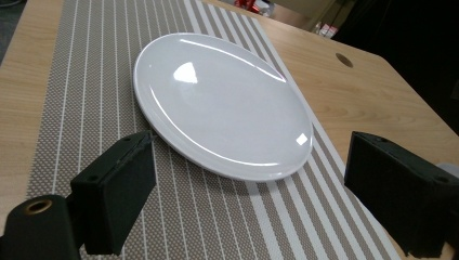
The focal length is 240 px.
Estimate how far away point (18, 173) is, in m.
0.143
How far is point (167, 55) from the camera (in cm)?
25.1
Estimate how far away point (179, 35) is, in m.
0.269
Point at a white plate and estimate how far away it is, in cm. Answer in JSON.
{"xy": [223, 107], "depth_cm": 25.7}
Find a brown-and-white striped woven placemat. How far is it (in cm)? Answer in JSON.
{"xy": [212, 217], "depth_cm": 17.8}
